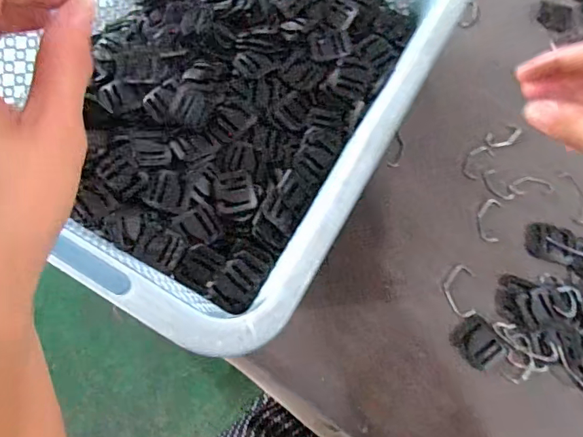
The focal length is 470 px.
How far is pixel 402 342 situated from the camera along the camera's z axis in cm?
37.4

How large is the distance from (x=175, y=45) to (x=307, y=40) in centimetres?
11.5

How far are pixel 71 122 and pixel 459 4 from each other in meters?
0.289

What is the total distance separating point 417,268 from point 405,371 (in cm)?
8.1

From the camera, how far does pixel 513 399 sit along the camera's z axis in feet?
1.188

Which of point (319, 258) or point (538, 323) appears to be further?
point (538, 323)

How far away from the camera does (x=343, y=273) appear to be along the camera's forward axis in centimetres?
38.8

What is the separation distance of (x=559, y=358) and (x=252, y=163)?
0.272 metres

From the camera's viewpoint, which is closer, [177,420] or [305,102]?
[305,102]

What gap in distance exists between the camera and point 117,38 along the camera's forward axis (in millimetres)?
396

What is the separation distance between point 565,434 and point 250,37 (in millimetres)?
393

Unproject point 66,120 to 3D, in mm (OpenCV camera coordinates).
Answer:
(-81, -36, 164)

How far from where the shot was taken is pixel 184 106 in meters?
0.380

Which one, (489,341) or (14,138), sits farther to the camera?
(489,341)

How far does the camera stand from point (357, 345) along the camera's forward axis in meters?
0.375

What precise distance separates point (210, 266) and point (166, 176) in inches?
3.09

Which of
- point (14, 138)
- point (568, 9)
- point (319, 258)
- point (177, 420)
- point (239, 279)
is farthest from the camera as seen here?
point (177, 420)

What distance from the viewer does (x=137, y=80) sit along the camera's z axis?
1.243 feet

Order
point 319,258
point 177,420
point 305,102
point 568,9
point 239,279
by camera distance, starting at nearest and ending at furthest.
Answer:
point 319,258, point 239,279, point 305,102, point 568,9, point 177,420

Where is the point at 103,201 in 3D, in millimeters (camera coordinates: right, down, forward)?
(-145, -13, 352)

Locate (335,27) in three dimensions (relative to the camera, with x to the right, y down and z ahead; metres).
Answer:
(0.038, -0.168, 0.418)

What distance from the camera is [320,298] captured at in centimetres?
38.2

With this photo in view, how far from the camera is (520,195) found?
42.2 centimetres
